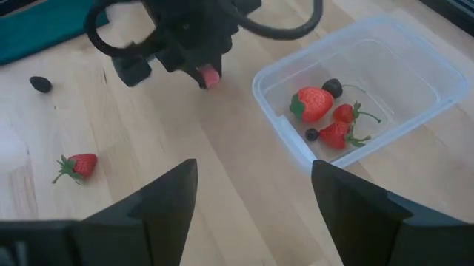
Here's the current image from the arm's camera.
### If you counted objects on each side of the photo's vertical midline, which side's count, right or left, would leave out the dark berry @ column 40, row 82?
right

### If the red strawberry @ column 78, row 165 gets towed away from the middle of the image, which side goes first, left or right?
left

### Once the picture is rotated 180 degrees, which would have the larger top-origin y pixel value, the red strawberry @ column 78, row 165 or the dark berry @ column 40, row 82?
the dark berry

